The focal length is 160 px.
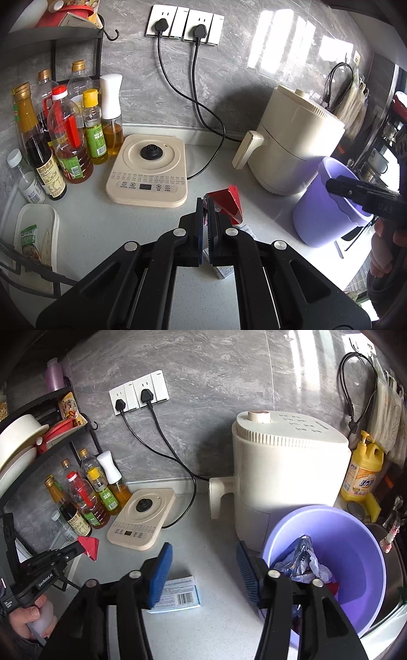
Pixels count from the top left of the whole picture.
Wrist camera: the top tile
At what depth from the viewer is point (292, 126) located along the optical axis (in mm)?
293

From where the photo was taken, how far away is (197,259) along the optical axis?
66 mm

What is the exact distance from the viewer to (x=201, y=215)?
101mm

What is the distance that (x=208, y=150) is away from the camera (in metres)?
0.49

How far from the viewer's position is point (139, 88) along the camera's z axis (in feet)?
1.15

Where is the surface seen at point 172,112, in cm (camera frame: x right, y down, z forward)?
(-8.6, -14.1, 42.1)

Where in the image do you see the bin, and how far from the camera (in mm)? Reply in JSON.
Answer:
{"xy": [325, 218], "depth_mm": 227}

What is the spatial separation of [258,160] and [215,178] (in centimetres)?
12.7

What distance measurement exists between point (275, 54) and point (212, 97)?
0.24 metres

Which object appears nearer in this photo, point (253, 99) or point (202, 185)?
point (202, 185)

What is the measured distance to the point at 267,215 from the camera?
0.34 meters

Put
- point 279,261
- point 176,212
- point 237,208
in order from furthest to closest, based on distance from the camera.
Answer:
point 176,212, point 237,208, point 279,261

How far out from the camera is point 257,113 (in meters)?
0.47

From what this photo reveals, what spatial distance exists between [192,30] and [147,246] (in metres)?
0.41

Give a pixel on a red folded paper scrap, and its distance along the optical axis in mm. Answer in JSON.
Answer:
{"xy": [227, 204], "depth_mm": 132}

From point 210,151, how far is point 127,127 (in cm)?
25.8

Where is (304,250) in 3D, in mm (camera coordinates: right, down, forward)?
(241, 209, 272)

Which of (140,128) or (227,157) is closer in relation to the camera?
(140,128)

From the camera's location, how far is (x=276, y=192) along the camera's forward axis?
37.8 centimetres

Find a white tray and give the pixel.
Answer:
(43, 221)
